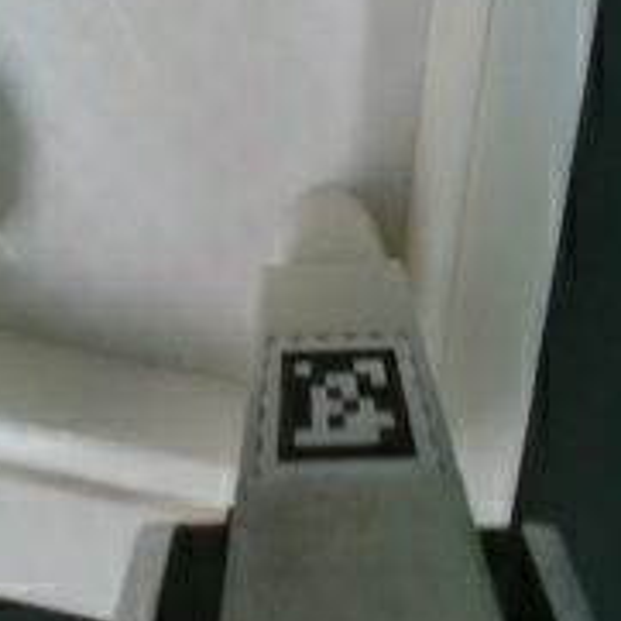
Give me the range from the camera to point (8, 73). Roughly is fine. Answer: 14 centimeters.
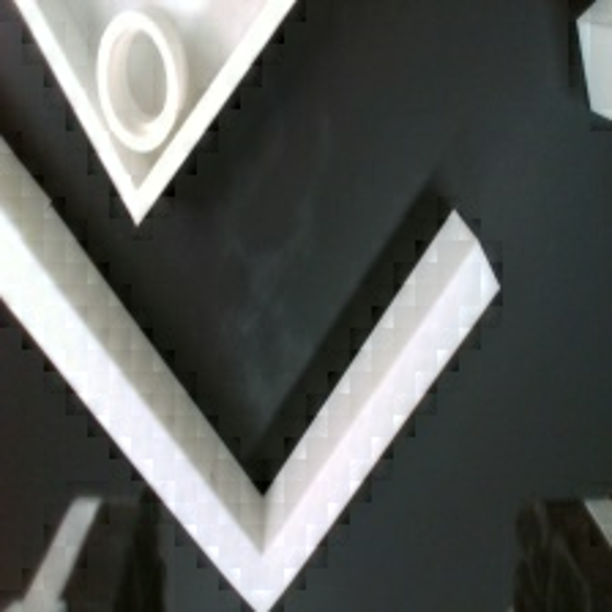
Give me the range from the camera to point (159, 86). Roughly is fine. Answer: 21 centimeters.
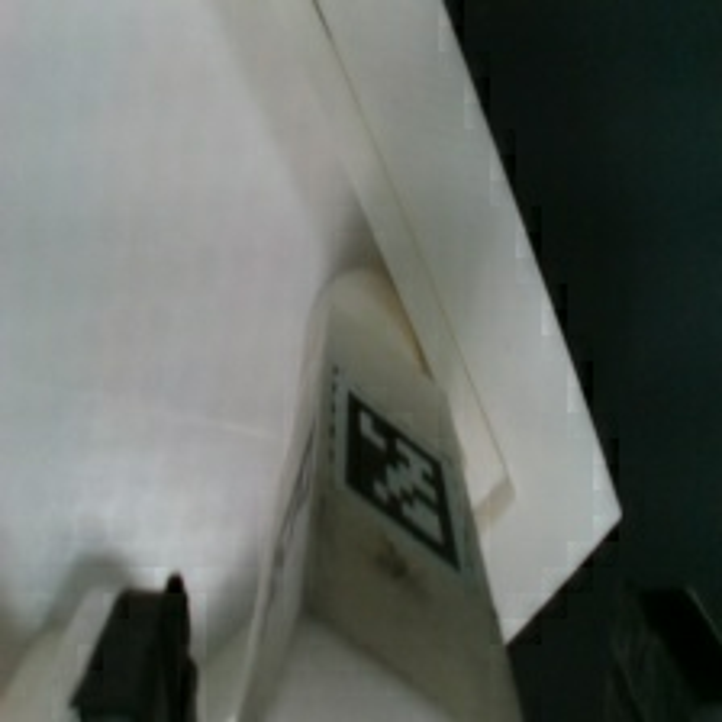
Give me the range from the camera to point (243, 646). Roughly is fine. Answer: 16 centimeters.
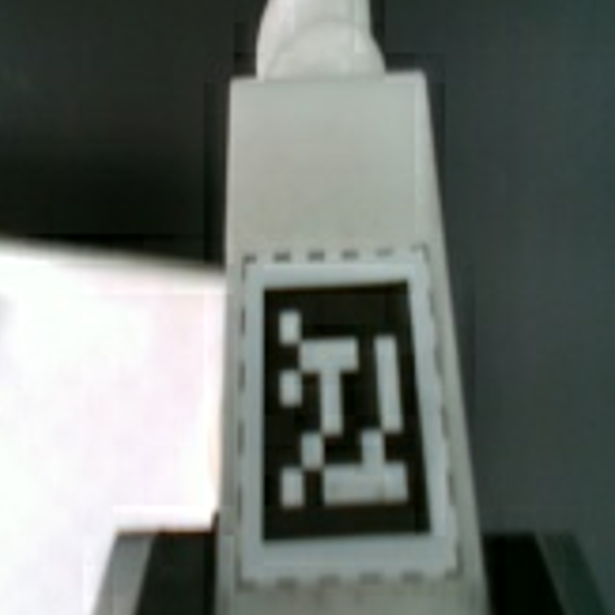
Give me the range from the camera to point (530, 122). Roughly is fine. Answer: 20 centimeters.
